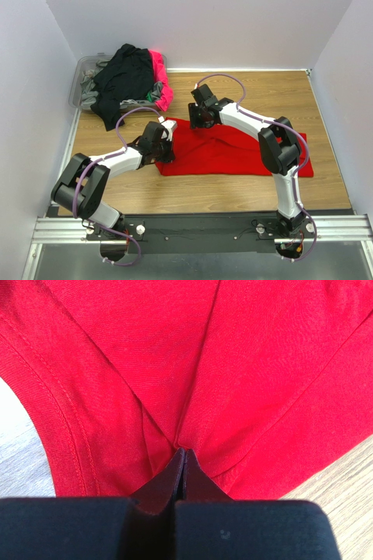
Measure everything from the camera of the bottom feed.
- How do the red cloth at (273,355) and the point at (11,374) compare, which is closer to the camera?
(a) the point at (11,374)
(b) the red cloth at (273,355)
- a
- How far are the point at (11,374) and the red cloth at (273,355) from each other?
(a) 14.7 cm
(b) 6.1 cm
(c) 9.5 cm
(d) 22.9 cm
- a
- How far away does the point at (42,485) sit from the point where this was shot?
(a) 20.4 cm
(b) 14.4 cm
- b
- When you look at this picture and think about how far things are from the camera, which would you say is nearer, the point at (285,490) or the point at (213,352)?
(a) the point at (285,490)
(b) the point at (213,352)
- b
